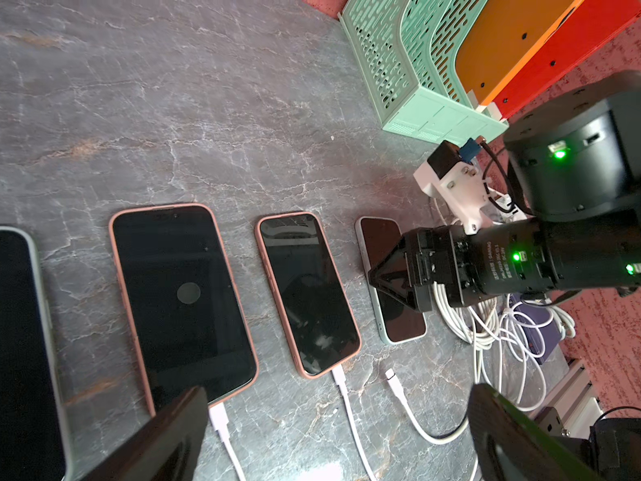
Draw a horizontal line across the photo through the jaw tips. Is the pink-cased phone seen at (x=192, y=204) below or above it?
above
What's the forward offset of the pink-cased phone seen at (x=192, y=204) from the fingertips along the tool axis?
16.5 cm
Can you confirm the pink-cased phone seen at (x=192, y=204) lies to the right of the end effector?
no
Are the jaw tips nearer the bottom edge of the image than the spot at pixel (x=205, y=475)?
no
